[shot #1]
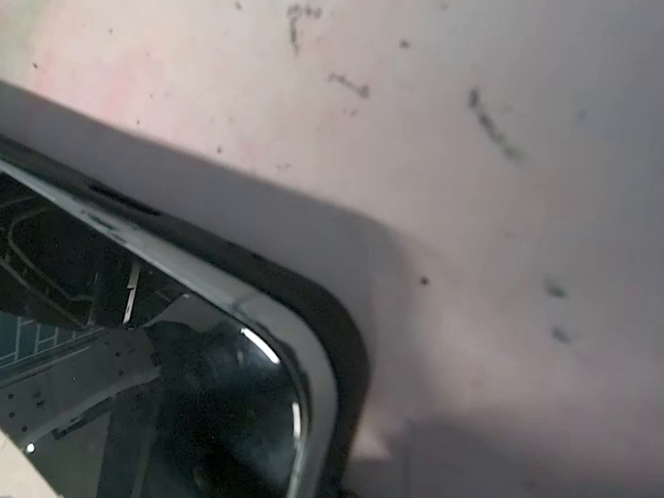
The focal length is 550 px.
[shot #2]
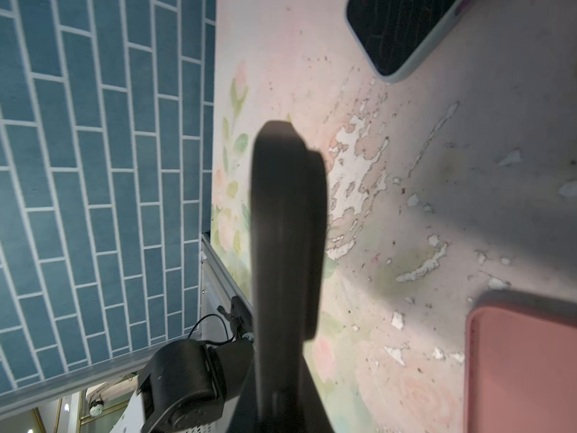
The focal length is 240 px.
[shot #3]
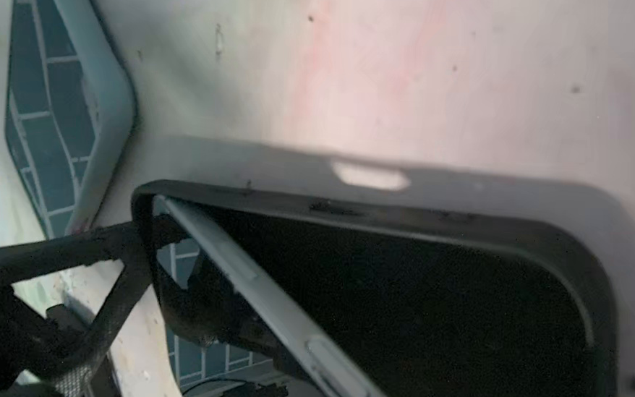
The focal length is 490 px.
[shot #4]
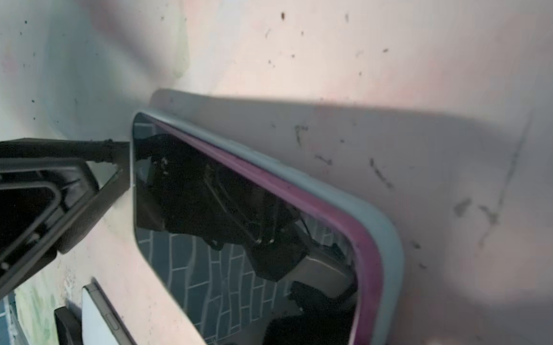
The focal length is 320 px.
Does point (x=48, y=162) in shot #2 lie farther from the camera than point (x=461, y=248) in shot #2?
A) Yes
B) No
A
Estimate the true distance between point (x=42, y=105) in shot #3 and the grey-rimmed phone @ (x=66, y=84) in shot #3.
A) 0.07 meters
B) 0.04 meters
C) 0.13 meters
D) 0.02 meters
B
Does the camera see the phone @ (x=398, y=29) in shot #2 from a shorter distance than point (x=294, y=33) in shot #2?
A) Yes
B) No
A
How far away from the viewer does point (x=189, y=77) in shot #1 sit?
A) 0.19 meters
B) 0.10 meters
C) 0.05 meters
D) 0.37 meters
B
